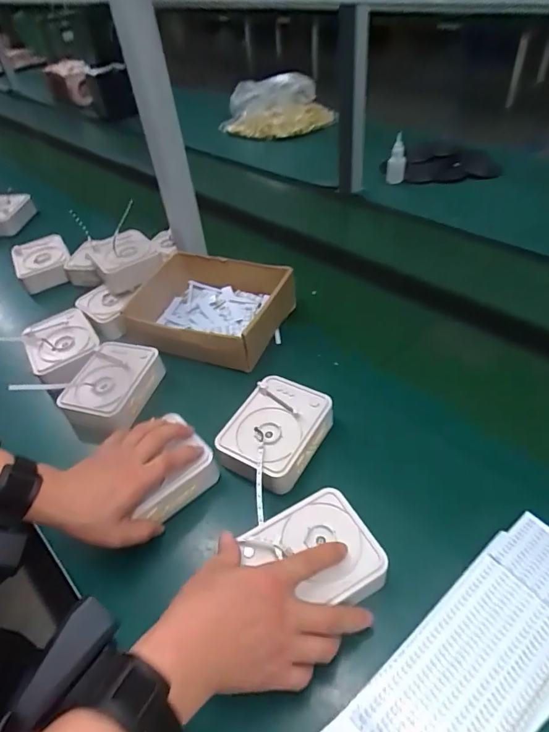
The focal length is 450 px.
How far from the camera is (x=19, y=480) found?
0.403 metres

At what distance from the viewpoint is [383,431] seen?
545 mm

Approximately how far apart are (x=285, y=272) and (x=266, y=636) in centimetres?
49.4

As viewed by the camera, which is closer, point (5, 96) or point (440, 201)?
point (440, 201)

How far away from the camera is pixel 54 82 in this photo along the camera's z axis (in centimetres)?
180.3

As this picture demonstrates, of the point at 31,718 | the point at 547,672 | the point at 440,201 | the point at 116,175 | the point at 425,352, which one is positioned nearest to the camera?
the point at 31,718

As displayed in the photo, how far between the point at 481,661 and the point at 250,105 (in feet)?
4.655

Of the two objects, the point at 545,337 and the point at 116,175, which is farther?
the point at 116,175

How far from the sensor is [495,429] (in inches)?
20.17

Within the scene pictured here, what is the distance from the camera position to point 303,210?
3.843 feet

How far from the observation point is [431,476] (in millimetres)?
546

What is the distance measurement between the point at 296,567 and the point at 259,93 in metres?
1.320

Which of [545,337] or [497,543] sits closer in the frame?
[497,543]

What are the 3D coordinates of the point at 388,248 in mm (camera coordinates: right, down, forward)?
(258, -266, 1022)

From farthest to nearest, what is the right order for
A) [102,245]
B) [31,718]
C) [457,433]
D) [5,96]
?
1. [5,96]
2. [102,245]
3. [457,433]
4. [31,718]

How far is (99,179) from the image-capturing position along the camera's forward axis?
1237mm

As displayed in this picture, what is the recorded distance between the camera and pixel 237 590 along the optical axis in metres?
0.338

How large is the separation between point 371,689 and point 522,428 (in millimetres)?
314

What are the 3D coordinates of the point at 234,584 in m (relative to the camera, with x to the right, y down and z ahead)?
(-0.030, 0.165, 0.341)

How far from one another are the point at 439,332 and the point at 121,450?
1.505 feet

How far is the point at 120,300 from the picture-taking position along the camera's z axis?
0.736 metres

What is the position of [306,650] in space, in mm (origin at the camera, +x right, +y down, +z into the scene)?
(25, 222, 353)

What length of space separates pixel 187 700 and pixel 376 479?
329mm
